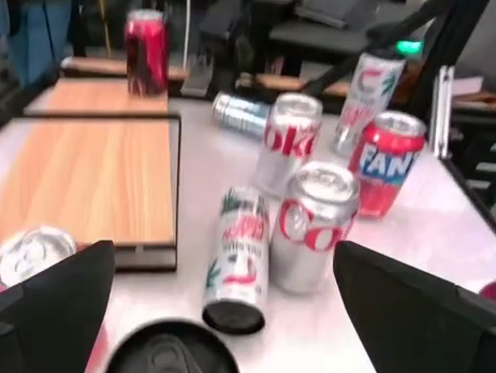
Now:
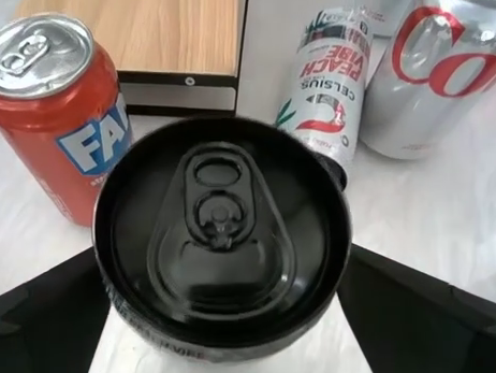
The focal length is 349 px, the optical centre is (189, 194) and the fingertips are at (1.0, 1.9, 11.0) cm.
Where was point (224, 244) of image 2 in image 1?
out of view
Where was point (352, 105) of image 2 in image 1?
[260, 260]
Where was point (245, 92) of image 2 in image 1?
[183, 250]
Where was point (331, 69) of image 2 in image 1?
[242, 234]
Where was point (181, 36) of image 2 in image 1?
[130, 212]
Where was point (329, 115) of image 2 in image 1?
[244, 271]
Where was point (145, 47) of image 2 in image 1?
[102, 224]
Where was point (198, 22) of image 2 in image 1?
[142, 200]
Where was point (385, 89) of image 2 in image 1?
[281, 245]
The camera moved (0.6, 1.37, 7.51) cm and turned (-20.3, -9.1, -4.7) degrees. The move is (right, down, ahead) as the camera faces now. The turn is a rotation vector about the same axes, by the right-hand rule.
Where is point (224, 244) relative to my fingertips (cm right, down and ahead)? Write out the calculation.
In image 1: out of view, so can't triangulate
Depth by eye ≈ 7.7 cm
Right of the camera = (x - centre x) * depth / focal length = (224 - 189) * 7.7 / 349 = 0.8 cm
Down from the camera = (y - centre y) * depth / focal length = (244 - 194) * 7.7 / 349 = 1.1 cm
Offset = (right, down, depth) - fingertips = (0.8, 1.1, 7.7) - (1.0, 1.9, 11.0) = (-0.2, -0.8, -3.3) cm
Between the fingers? no
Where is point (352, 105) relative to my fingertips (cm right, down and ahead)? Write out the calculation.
In image 1: (260, 260)
Lens distortion: small
Corrected for the turn = (260, 260) rotated by (20.3, 9.1, 4.7) degrees = (319, 143)
Disparity in y = 143 - 105 = 38 px
Pixels from centre = 143 - 194 = -51 px
Depth = (focal length * move down - pixels from centre * move ahead) / disparity = (349 * 1.37 - (-51) * 7.51) / 38 = (478.13 - (-383.01)) / 38 = 861.14 / 38 = 22.7 cm
Right of the camera = (x - centre x) * depth / focal length = (352 - 189) * 22.7 / 349 = 10.6 cm
Down from the camera = (y - centre y) * depth / focal length = (105 - 194) * 22.7 / 349 = -5.8 cm
Offset = (right, down, depth) - fingertips = (10.6, -5.8, 22.7) - (1.0, 1.9, 11.0) = (9.6, -7.7, 11.7) cm
Between the fingers? no
